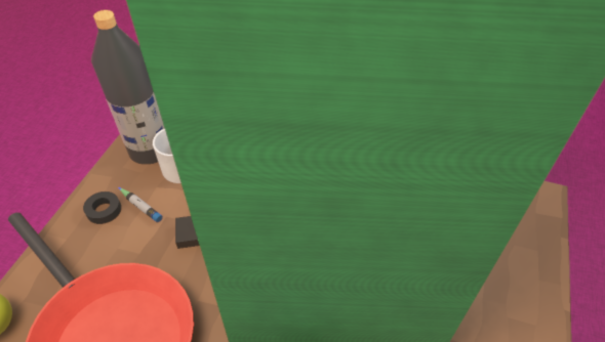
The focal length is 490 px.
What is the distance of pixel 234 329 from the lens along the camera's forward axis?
66.1 centimetres

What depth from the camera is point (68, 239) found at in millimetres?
904

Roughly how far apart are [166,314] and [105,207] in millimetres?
271

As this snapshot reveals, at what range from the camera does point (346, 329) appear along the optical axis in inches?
25.45

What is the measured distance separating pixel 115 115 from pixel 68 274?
30.2 cm

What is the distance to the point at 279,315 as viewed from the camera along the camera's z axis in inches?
24.56

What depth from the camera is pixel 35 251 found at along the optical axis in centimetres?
82.1

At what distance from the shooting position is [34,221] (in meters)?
2.052

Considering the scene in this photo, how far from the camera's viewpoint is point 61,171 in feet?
7.323

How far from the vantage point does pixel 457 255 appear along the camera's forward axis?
49.8 centimetres

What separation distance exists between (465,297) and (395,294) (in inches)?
3.25

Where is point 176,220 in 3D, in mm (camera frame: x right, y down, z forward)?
(-227, 91, 902)

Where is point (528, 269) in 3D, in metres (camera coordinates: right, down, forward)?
(0.404, 0.177, 0.855)

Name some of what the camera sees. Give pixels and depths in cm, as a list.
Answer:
- bottle (126,88): 87.8 cm
- marker (142,206): 93.3 cm
- pan (103,334): 78.0 cm
